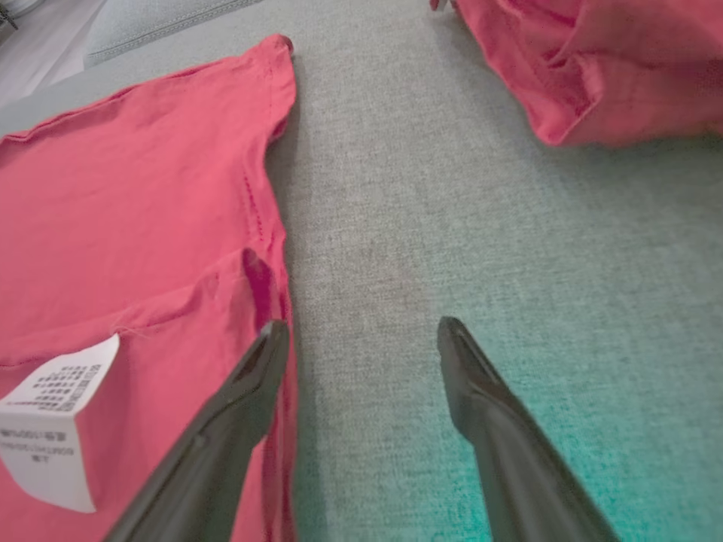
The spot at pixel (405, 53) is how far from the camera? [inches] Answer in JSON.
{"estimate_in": 7.3}
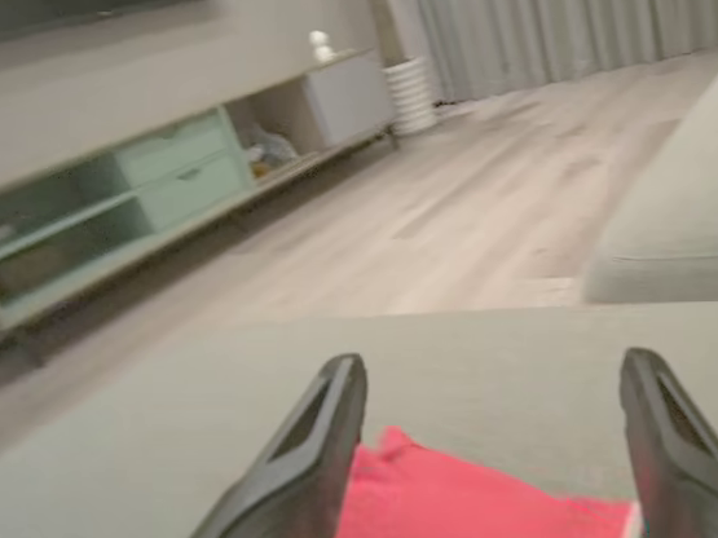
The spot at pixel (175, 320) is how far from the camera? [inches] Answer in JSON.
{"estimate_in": 77.4}
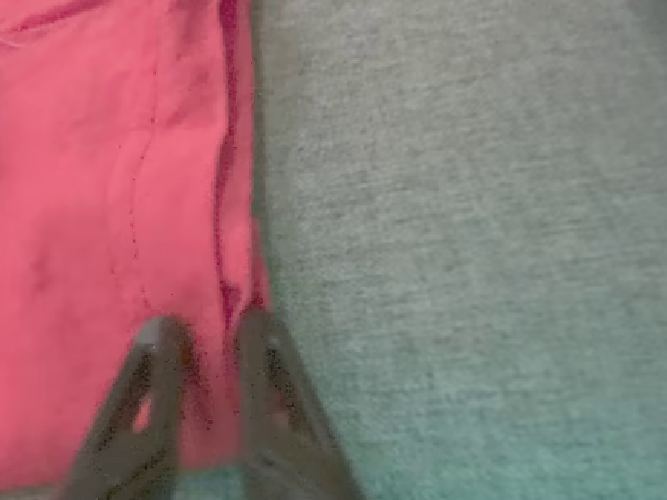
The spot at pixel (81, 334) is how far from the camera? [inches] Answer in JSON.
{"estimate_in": 4.3}
